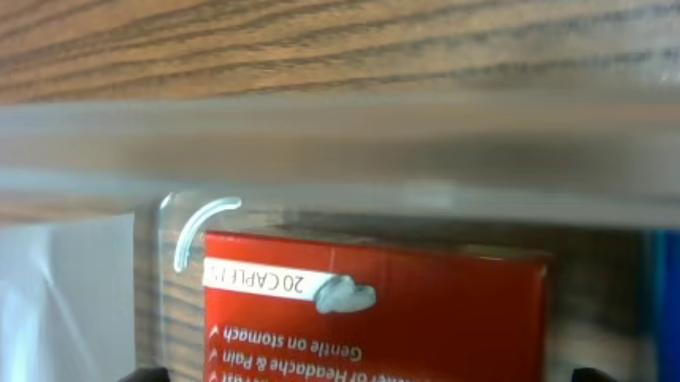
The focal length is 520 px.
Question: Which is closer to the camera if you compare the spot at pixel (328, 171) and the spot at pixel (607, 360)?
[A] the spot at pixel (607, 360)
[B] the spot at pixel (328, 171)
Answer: A

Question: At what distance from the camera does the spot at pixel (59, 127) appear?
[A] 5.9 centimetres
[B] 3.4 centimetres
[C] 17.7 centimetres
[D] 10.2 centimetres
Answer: C

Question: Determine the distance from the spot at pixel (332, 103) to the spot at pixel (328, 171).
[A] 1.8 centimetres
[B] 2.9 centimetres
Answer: A

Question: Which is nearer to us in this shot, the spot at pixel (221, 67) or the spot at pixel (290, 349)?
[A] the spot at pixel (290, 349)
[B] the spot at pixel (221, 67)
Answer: A

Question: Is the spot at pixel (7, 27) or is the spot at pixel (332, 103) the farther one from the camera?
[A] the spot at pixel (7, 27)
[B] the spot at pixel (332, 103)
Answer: A

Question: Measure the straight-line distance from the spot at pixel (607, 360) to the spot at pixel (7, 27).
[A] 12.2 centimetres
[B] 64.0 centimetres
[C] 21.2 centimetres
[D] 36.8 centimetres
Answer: C

